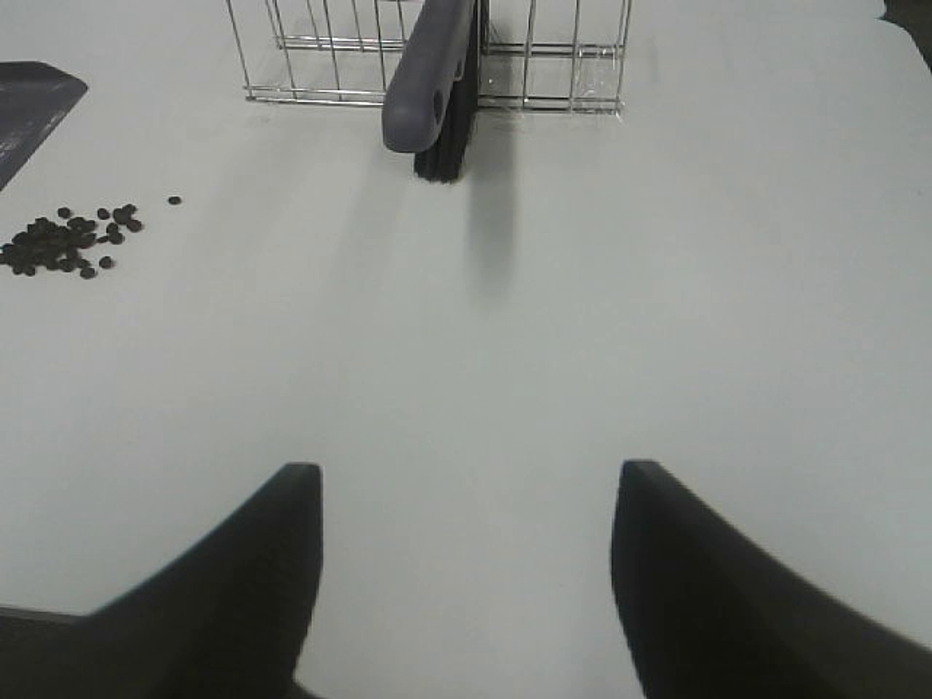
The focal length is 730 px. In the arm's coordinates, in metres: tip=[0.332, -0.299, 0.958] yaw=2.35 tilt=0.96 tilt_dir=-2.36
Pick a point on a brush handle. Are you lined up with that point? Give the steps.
Brush handle: pixel (434, 51)
Where the gripper would land if it went straight down: below the picture
Offset right in the picture ≈ -0.010 m
Offset up in the picture ≈ 0.283 m
Picture right, in the arm's axes = (cos(yaw), sin(yaw)) = (cos(2.35), sin(2.35)) = (-0.703, 0.711)
Picture up, in the arm's axes = (-sin(yaw), cos(yaw)) = (-0.711, -0.703)
Move = offset right · picture right + offset up · picture up = -0.010 · (-0.703, 0.711) + 0.283 · (-0.711, -0.703) = (-0.194, -0.206) m
Goal = tip + move = (0.332, -0.299) + (-0.194, -0.206) = (0.138, -0.505) m
Length of the move = √((-0.194)² + (-0.206)²) = 0.283 m
Lined up (within 0.02 m)? 0.283 ≥ 0.02, so no
